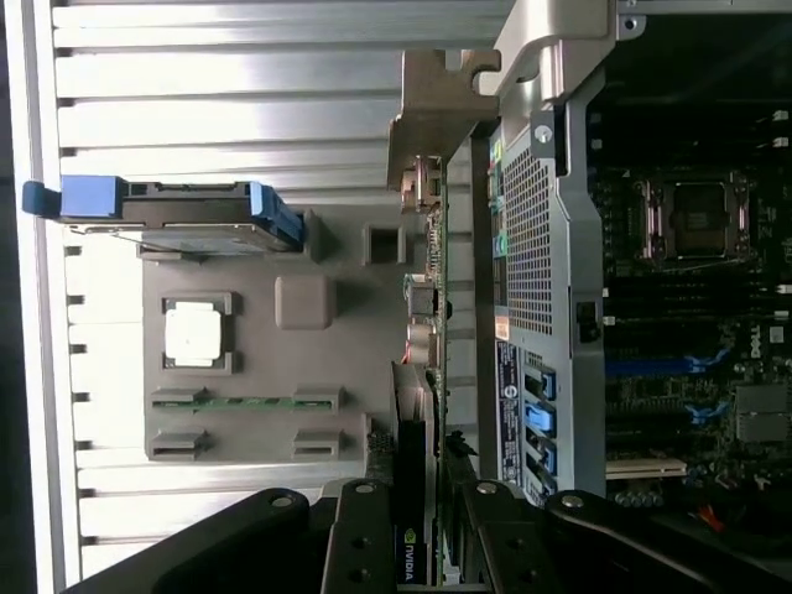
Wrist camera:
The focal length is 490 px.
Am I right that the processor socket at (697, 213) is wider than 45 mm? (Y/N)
Y
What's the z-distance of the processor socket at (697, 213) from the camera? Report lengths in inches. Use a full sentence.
The range from the camera to the processor socket at (697, 213) is 15.3 in.
